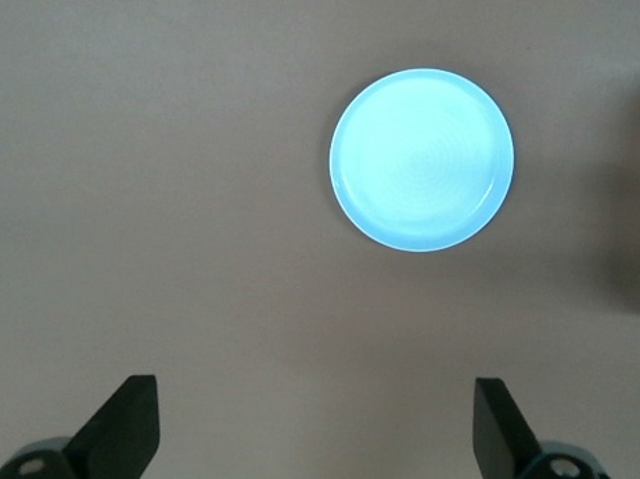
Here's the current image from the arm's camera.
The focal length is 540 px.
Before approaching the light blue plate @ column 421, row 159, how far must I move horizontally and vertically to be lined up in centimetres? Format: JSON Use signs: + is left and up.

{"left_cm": -8.5, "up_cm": 7.4}

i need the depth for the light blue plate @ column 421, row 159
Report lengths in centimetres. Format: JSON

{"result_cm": 55.6}

